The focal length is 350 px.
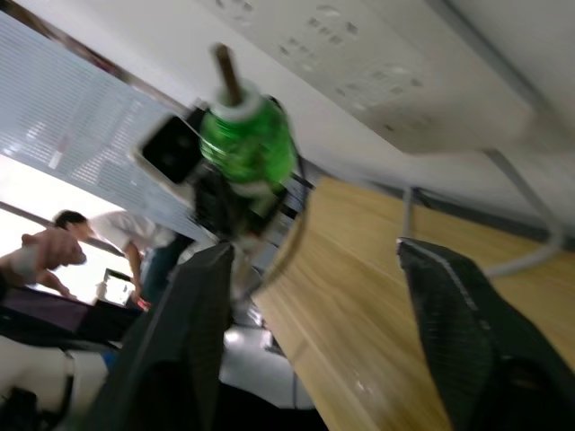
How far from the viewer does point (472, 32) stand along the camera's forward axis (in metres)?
0.151

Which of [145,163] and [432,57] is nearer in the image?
[432,57]

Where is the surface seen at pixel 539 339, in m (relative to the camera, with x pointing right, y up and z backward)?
(0.046, -0.023, -0.063)

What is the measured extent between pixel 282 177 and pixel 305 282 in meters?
0.428

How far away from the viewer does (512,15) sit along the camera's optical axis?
0.137 m

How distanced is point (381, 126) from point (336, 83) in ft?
0.147

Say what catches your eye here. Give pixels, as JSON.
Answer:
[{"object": "person", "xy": [54, 252]}]

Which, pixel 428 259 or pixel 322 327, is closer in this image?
pixel 428 259

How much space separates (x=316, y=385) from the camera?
458 mm

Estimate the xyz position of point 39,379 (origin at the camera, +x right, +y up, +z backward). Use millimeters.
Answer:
(-218, -144, -299)

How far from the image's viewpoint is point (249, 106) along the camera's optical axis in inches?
5.75

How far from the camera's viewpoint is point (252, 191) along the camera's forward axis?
7.42 inches

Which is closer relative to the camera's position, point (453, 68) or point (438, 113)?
point (453, 68)

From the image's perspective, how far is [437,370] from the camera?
0.081 meters

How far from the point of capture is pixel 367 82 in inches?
7.13

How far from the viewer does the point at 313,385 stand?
46.4 centimetres

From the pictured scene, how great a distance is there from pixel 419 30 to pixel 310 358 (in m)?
0.452

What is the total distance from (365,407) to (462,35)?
1.202 feet
